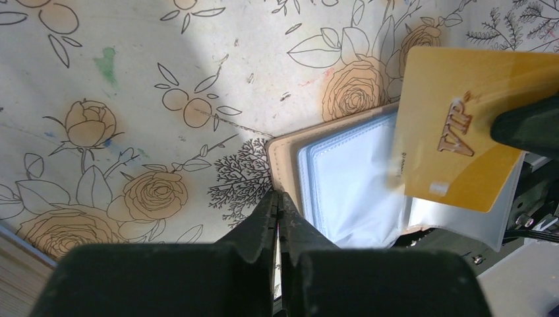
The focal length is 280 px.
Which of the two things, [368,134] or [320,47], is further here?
[368,134]

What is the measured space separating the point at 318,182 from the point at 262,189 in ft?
0.096

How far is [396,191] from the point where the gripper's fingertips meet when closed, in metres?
0.073

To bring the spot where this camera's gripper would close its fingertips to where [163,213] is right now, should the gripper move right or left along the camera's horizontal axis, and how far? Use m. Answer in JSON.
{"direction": "left", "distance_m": 0.053}

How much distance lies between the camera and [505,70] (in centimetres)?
10.9

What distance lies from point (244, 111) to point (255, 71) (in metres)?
0.018

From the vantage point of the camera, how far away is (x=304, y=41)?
0.392 ft

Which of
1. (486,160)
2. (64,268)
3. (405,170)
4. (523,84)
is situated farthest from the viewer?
(405,170)

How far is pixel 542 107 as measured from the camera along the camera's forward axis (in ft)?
0.344

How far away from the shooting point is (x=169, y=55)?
104 millimetres

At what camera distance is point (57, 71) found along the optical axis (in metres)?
0.094

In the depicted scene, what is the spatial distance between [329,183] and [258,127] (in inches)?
1.93

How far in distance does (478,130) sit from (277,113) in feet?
0.296

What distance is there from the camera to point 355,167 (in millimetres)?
152

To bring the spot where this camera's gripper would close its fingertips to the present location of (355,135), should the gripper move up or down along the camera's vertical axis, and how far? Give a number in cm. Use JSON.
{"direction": "up", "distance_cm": 3.2}

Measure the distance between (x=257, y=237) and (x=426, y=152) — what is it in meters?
0.102

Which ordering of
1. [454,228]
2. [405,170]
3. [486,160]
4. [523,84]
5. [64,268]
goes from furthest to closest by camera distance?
[454,228]
[405,170]
[486,160]
[523,84]
[64,268]

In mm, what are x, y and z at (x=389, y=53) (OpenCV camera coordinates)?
(53, -53, 137)

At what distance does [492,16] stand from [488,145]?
0.076 m

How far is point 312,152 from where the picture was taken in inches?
5.44

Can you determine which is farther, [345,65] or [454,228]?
[454,228]

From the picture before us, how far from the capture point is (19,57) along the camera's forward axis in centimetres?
8.9

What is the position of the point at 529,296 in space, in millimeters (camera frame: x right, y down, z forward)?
(357, 193, 404)

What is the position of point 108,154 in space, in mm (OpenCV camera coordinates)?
(-68, -3, 112)

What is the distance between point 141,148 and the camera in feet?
0.377

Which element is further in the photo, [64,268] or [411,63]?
[411,63]

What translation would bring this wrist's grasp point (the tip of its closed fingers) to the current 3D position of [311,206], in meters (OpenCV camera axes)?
(0.019, 0.006, 0.004)
